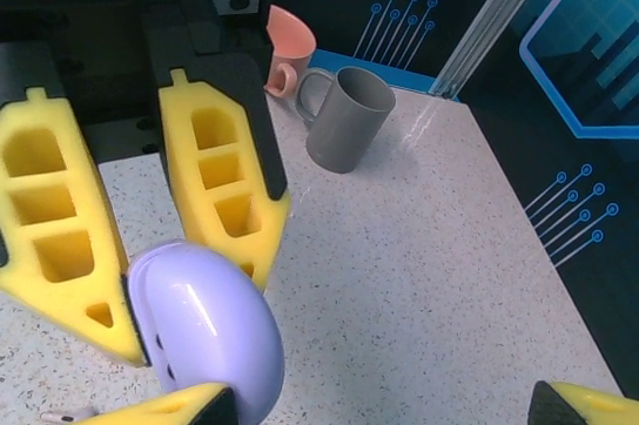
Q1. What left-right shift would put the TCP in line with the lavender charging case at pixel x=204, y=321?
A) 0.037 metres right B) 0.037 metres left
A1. B)

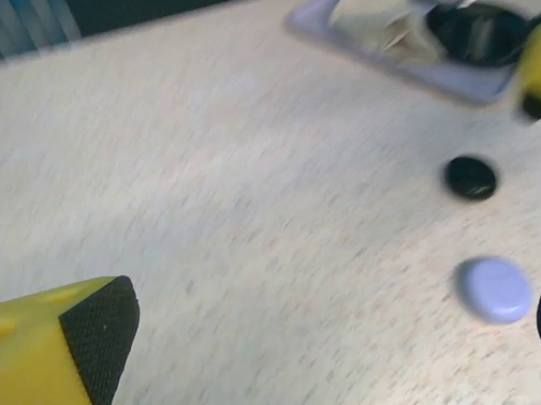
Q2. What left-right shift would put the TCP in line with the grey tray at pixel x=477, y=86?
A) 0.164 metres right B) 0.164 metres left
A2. A)

